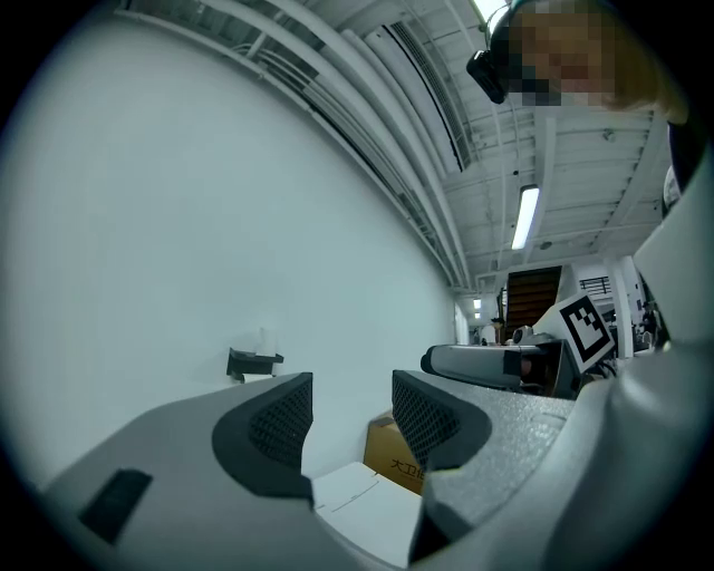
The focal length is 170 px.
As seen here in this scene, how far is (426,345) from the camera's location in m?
2.17

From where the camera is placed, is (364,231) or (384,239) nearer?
(364,231)

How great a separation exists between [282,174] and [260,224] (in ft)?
1.13

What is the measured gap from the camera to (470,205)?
6.489ft

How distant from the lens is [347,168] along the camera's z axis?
1.24m

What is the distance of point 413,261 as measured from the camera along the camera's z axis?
6.884ft

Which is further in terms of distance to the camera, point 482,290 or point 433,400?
point 482,290

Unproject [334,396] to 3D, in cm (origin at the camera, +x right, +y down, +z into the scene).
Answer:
(-12.6, 61.9, 83.3)

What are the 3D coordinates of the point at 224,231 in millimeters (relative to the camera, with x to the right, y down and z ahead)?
(-504, -207, 530)

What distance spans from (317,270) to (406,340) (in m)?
1.25

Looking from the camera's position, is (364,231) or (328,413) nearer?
(328,413)

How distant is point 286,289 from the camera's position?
2.362ft

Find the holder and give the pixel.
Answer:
[254, 363]

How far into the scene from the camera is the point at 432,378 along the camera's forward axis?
9.5 centimetres

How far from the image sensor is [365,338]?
1124 mm

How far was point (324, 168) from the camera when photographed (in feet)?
3.33

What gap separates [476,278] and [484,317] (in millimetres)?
3010

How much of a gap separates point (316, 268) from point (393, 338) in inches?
37.56
